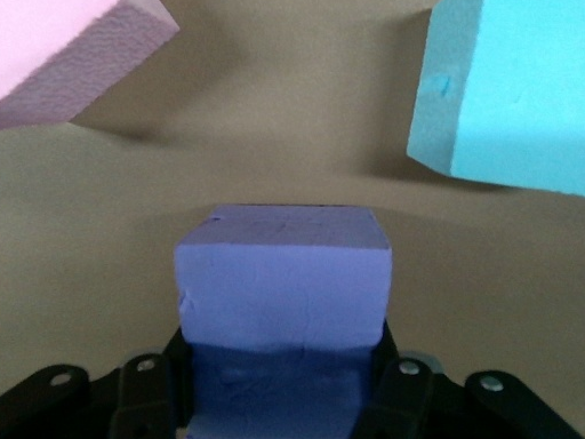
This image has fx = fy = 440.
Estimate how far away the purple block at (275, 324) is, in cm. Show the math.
True size ≈ 5.6 cm
Edge pixels: (181, 324), (382, 324)
Size in pixels = 382 − 181 = 201 px
Depth = focal length × true size ÷ size in pixels = 440 × 5.6 ÷ 201 = 12.3 cm
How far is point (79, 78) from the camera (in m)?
0.143
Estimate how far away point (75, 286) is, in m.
0.188
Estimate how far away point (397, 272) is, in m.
0.188
